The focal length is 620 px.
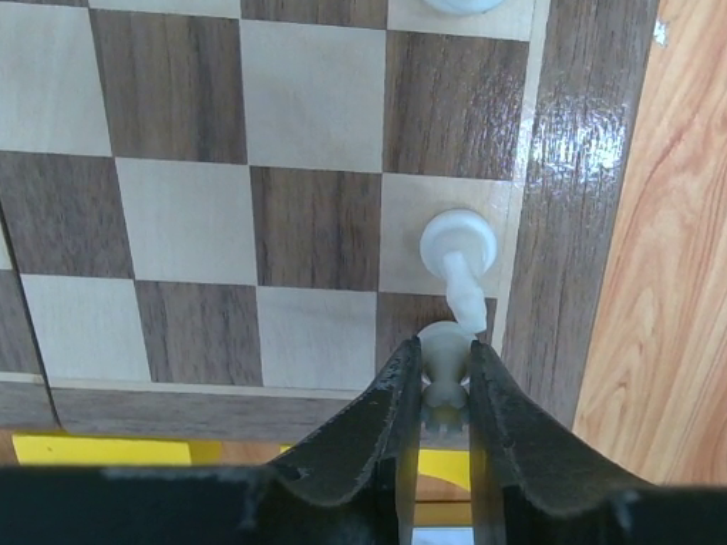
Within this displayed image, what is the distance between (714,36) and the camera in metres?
0.14

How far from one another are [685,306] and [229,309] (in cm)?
13.1

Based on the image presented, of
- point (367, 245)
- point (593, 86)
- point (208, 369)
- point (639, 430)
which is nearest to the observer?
point (593, 86)

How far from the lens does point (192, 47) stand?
134 millimetres

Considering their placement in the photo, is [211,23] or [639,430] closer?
[211,23]

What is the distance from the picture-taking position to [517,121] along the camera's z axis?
0.13 metres

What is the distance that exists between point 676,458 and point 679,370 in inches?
1.49

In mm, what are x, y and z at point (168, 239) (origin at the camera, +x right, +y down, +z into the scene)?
(-46, -8, 154)

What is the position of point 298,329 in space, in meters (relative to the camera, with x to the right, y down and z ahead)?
(-0.016, 0.015, 0.162)

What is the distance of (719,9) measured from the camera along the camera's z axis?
13.9 centimetres

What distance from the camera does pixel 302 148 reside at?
0.14 m

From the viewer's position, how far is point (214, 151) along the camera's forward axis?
0.471ft

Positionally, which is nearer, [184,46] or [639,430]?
[184,46]

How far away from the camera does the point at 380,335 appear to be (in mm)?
161

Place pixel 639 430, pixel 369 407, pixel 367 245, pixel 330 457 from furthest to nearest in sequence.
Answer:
pixel 639 430 > pixel 367 245 > pixel 369 407 > pixel 330 457

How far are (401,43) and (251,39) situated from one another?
31 mm

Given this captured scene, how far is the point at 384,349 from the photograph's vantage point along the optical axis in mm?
163

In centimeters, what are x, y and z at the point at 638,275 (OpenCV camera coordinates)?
(8.1, 0.1, 17.2)

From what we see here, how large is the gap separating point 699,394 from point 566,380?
62 millimetres

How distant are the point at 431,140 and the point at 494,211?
2.2cm

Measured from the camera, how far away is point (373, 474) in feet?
0.24

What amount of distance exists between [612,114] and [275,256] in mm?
85

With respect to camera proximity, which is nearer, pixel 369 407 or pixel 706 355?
pixel 369 407
